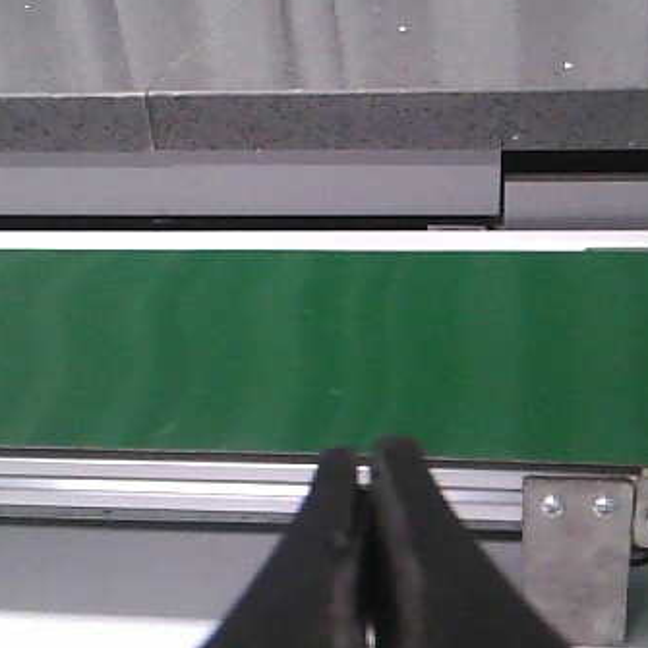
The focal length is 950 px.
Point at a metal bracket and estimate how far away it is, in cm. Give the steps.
Location: (579, 519)
Edge pixels: (525, 560), (629, 560)
Span in the image = 629 − 525 = 104 px
Actual span ≈ 3.3 cm
Distance from the camera = focal length × actual span / span in the image = 950 × 3.3 / 104 = 30.1 cm
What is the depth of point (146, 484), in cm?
31.9
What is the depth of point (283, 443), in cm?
31.6
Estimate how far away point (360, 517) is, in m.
0.093
